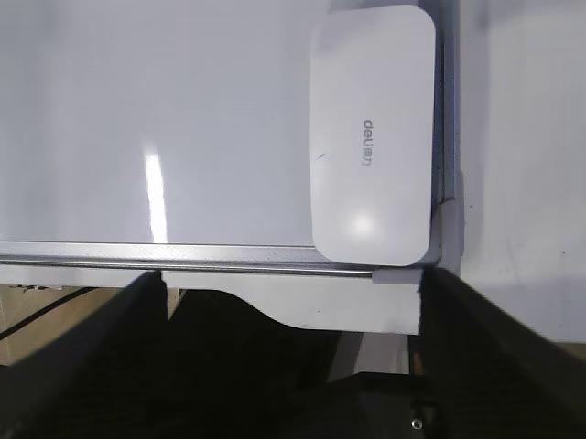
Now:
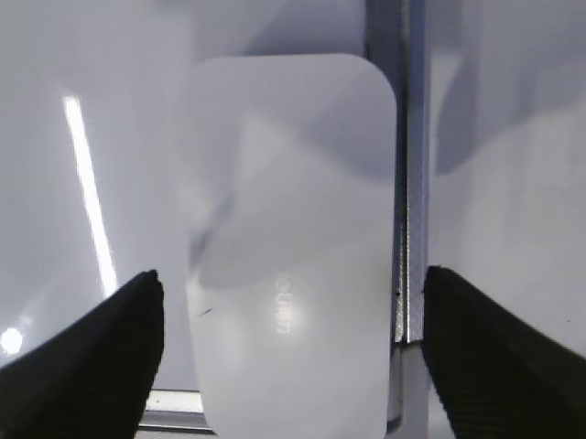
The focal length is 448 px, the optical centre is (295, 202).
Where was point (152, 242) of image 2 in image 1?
[267, 152]
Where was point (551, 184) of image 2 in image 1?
[544, 100]
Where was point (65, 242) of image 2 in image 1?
[209, 154]
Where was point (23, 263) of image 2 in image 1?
[178, 170]
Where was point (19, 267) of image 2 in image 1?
[175, 173]
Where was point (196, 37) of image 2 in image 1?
[309, 12]
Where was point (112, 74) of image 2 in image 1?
[254, 38]
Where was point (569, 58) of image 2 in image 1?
[548, 14]
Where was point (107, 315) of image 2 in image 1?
on the gripper
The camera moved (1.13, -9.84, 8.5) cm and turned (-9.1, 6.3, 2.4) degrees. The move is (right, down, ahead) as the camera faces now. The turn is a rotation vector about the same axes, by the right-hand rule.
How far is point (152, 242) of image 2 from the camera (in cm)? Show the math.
Same point in image 1: (267, 152)
Lens distortion: small
With the camera's turn undone = (267, 152) rotated by (9.1, -6.3, -2.4) degrees = (212, 79)
Disparity in y = 79 − 242 = -163 px
Pixels from centre = 79 − 202 = -123 px
Depth = (focal length × move down − pixels from centre × move ahead) / disparity = (448 × (-9.84) − (-123) × 8.5) / (-163) = (-4408.32 − (-1045.5)) / (-163) = -3362.82 / (-163) = 20.6 cm
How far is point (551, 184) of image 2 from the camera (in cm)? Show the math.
Same point in image 1: (544, 100)
Lens distortion: small
With the camera's turn undone = (544, 100) rotated by (9.1, -6.3, -2.4) degrees = (488, 20)
Disparity in y = 20 − 184 = -164 px
Pixels from centre = 20 − 202 = -182 px
Depth = (focal length × move down − pixels from centre × move ahead) / disparity = (448 × (-9.84) − (-182) × 8.5) / (-164) = (-4408.32 − (-1547)) / (-164) = -2861.32 / (-164) = 17.4 cm
